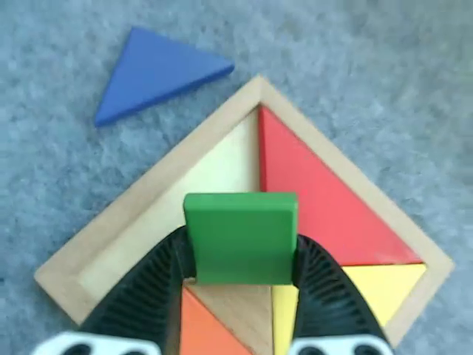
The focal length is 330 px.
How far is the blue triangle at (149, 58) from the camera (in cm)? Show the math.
Physical size ~ 3.3 cm
Endpoints: (137, 27), (166, 99)
Apparent size = sqrt((166 - 137)**2 + (99 - 27)**2) = 78 px
Depth = focal length * physical size / apparent size = 330 * 3.3 / 78 = 14.0 cm
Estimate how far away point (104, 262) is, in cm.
13.0
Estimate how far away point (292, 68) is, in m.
0.162
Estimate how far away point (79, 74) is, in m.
0.144
